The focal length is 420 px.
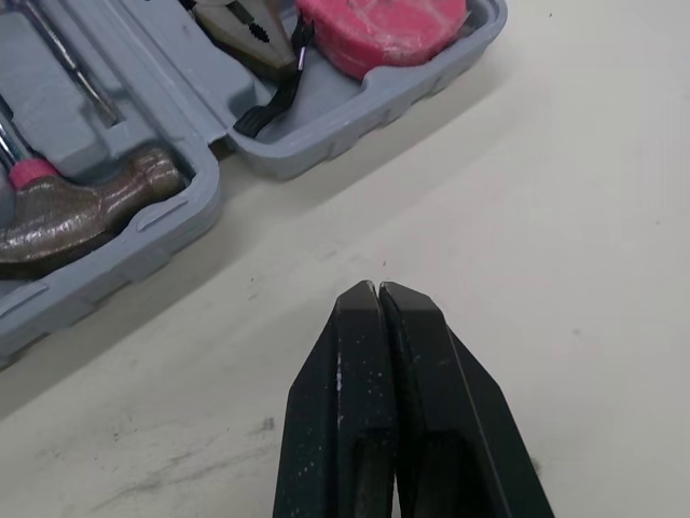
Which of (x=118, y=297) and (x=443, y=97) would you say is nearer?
(x=118, y=297)

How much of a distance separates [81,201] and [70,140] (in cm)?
2.3

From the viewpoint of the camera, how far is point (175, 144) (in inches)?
4.94

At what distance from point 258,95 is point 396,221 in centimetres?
6.5

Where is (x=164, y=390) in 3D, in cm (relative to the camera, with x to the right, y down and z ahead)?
(-5.4, 3.8, 12.4)

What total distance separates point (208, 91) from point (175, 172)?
1.20 inches

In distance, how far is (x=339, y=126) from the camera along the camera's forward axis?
132mm

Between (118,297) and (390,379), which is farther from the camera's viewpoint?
(118,297)

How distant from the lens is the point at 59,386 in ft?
0.395

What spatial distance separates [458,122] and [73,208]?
136mm

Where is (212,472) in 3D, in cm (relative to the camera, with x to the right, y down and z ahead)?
(-3.8, 5.9, 11.9)

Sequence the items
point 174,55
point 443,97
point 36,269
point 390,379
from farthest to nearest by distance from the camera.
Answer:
point 443,97, point 174,55, point 36,269, point 390,379

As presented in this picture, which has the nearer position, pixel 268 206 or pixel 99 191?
pixel 99 191

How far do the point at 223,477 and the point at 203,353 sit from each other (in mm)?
36

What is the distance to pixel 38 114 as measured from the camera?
127 millimetres

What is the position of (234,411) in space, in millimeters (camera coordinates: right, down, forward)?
(-33, 44, 124)

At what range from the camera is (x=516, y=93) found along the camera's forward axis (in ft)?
0.565

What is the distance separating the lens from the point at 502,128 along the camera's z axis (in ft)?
0.543

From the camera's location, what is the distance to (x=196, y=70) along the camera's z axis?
136 mm

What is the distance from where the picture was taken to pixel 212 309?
0.433ft

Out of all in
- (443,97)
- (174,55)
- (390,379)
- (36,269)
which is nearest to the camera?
(390,379)

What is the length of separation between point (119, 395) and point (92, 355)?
0.57 inches

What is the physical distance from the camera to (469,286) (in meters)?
0.144
